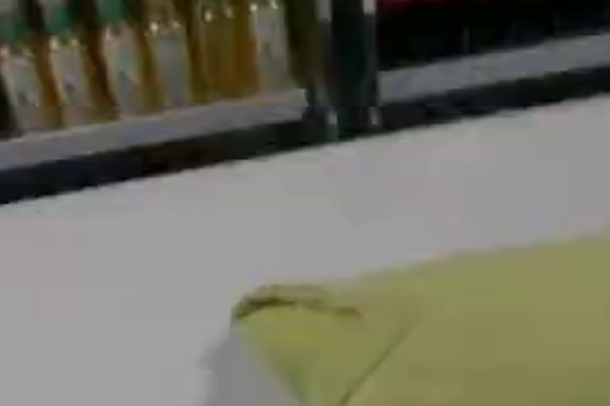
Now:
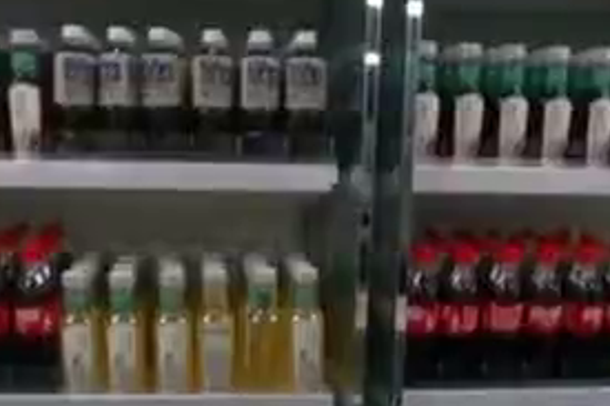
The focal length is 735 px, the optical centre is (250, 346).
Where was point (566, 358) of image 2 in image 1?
[558, 10]
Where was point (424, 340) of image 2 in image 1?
[398, 12]
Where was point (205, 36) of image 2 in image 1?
out of view
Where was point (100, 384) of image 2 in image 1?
[54, 119]
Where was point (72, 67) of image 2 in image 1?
out of view
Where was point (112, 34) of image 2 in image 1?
out of view
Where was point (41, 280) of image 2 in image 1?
out of view
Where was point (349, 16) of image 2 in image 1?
out of view
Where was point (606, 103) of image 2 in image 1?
out of view
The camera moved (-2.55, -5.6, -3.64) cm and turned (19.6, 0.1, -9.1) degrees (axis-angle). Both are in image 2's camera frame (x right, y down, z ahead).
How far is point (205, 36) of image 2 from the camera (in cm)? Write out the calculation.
In image 1: out of view, so can't triangulate
Depth ≈ 116.1 cm
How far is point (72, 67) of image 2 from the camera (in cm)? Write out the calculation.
In image 1: out of view, so can't triangulate
Depth ≈ 111.7 cm
